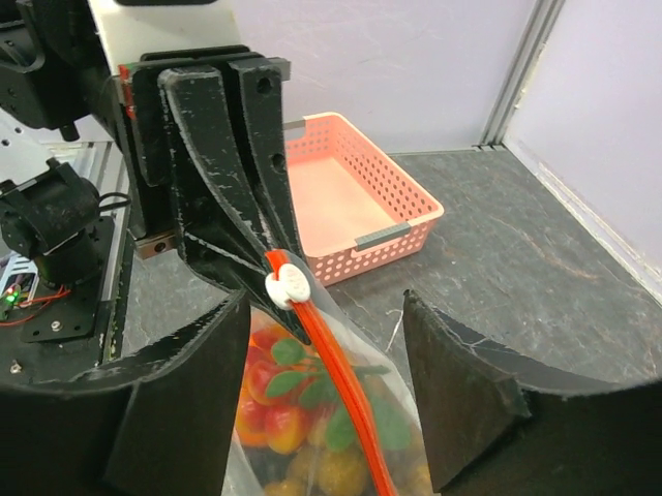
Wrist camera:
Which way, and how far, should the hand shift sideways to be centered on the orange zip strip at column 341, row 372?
0.2 inches to the right.
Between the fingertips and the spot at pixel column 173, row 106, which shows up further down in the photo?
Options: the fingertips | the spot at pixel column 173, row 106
the fingertips
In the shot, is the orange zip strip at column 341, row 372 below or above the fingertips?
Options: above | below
below
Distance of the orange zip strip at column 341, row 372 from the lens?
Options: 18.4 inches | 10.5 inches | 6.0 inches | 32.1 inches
6.0 inches
